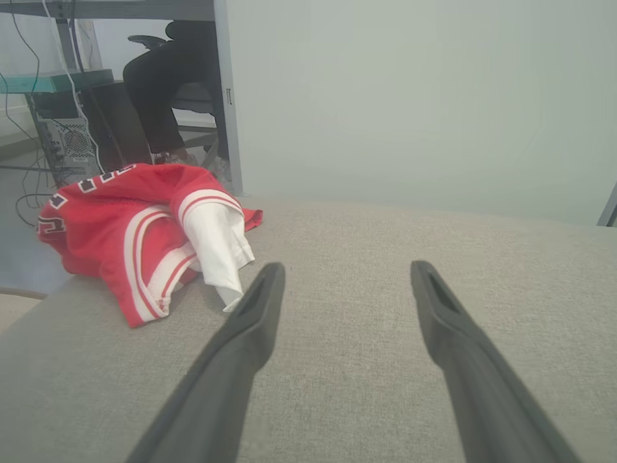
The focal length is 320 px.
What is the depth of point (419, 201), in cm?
86.9
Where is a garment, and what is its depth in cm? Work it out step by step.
Location: (125, 235)
Edge pixels: (140, 163), (164, 317)
Apparent span = sqrt((164 - 140)^2 + (317 - 163)^2) = 156 px
Real span: about 14.9 cm
Distance = focal length * real span / apparent span = 320 * 14.9 / 156 = 30.6 cm
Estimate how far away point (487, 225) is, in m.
0.48
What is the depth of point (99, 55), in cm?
268.2
